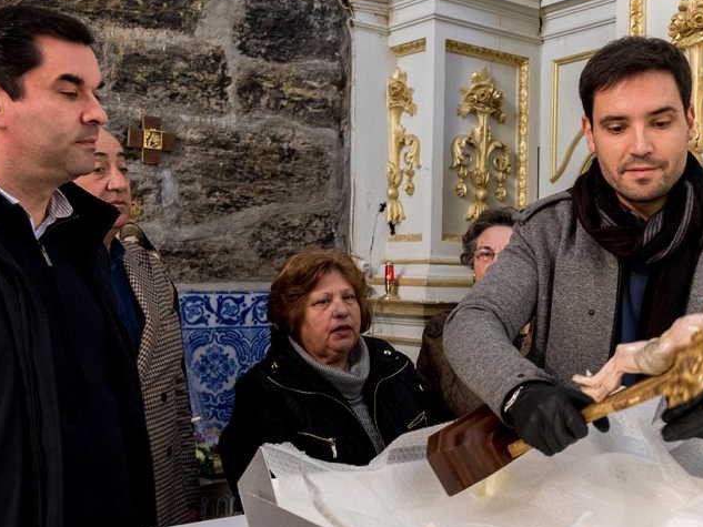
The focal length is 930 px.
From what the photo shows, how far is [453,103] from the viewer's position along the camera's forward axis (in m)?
4.06

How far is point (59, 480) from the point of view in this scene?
1.64m

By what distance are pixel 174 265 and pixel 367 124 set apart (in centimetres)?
108

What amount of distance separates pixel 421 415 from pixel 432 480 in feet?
4.45

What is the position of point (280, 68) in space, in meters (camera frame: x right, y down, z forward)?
(-0.29, -0.83, 4.09)

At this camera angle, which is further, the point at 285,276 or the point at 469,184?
the point at 469,184

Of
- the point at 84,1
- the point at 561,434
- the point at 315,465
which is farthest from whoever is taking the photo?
the point at 84,1

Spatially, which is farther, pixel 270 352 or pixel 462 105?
pixel 462 105

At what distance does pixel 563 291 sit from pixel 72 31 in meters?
1.07

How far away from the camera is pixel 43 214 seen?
6.32ft

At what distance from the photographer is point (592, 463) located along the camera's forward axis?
1.29 meters

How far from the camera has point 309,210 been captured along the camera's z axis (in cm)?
414

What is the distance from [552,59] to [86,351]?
2.94 meters

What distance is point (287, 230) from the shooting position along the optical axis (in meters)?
4.10

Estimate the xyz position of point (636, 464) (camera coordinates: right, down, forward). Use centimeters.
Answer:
(40, 28, 126)

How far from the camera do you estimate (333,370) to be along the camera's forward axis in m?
2.62

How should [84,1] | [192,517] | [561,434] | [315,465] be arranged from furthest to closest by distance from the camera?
[84,1] > [192,517] > [315,465] > [561,434]

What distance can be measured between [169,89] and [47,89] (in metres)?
2.03

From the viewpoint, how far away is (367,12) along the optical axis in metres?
4.23

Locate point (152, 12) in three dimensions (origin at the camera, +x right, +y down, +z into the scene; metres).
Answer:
(-0.76, -0.97, 3.80)

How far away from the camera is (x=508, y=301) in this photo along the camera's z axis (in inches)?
64.5

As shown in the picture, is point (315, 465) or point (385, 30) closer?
point (315, 465)

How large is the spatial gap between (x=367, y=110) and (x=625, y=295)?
9.07 ft
